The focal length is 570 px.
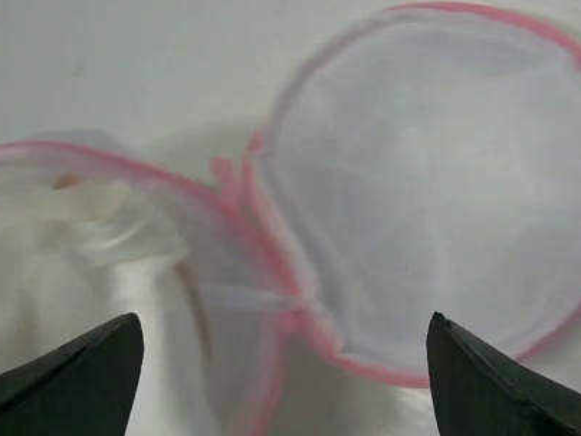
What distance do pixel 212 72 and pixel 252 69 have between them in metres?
0.03

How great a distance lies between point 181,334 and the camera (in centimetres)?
21.3

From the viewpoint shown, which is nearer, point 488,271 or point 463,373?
point 463,373

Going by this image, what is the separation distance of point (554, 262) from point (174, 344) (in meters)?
0.16

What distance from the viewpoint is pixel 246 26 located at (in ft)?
1.07

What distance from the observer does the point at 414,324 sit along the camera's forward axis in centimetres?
26.1

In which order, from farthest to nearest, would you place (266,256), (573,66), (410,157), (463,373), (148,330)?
1. (266,256)
2. (410,157)
3. (573,66)
4. (148,330)
5. (463,373)

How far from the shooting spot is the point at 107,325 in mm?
134

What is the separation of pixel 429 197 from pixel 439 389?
14.2 centimetres

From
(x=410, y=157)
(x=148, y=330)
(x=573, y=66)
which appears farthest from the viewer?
(x=410, y=157)

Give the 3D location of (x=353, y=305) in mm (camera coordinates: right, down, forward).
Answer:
(31, 44, 278)

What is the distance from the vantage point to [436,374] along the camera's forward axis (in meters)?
0.14

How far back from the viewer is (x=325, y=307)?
0.28 m

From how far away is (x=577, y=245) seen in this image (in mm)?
228

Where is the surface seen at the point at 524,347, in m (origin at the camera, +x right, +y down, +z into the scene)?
(0.099, 0.055, 0.235)

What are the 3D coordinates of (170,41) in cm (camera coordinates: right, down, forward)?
(-7.4, -10.8, 35.8)

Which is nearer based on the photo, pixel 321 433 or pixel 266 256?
pixel 321 433

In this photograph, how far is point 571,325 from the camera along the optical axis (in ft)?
0.74

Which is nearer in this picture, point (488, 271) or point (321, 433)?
point (488, 271)

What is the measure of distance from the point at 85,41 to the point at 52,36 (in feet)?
0.12

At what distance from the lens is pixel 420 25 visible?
0.897 feet

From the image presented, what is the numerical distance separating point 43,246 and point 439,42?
20.8 cm
